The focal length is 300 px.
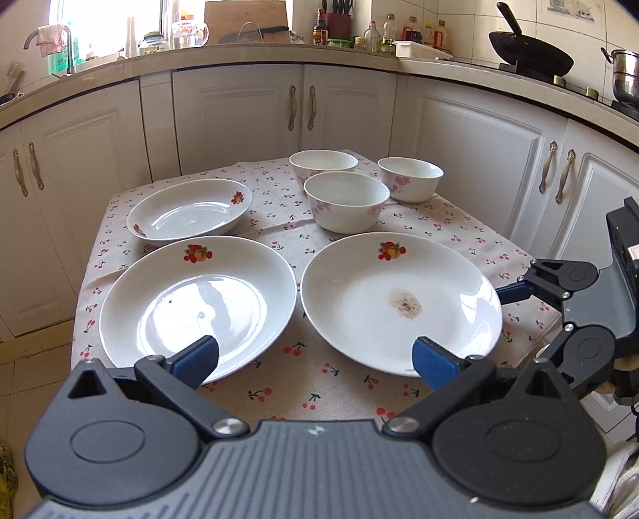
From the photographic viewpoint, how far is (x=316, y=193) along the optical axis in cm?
39.0

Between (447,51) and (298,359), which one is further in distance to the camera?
(447,51)

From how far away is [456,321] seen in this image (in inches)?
9.81

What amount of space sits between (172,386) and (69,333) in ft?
3.661

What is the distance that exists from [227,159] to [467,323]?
77.2cm

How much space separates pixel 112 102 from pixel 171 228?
50.0 cm

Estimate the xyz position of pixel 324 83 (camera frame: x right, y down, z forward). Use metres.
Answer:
(0.025, -0.569, 0.788)

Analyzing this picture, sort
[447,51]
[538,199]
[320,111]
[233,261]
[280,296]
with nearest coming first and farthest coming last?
[280,296]
[233,261]
[538,199]
[320,111]
[447,51]

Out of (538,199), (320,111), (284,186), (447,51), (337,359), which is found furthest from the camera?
(447,51)

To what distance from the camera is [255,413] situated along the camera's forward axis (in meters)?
0.188

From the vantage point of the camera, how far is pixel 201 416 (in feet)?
0.200

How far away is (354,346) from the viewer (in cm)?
23.1

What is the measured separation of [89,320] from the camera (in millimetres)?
240

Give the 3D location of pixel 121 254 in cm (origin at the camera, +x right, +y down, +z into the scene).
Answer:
(-25.9, -1.9, 33.4)

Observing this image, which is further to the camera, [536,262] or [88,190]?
[88,190]

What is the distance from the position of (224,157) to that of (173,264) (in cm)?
60.3

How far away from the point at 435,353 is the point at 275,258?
0.192 m

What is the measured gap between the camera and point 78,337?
224 millimetres

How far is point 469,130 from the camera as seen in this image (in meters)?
0.728

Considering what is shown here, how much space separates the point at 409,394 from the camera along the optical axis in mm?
199

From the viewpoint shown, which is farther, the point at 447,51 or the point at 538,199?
the point at 447,51

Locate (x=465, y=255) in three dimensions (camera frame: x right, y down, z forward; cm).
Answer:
(18.8, -1.6, 34.5)

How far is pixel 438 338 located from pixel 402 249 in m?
0.113
